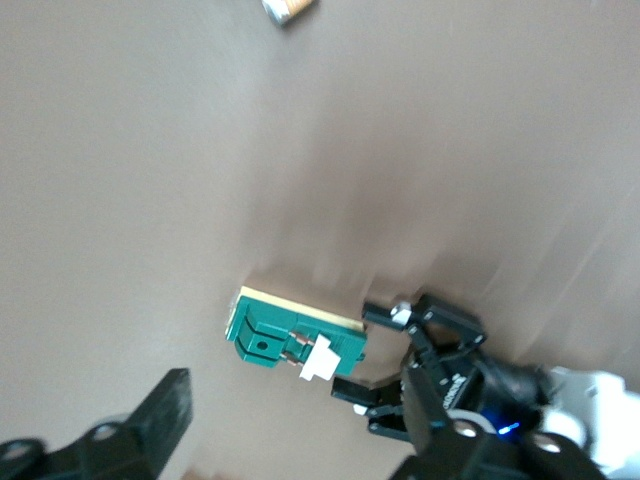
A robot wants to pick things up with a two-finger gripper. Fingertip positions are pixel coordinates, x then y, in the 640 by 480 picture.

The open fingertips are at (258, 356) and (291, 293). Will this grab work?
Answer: Yes

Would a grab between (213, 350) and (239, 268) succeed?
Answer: No

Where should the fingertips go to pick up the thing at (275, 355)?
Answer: [[292, 371], [326, 300]]

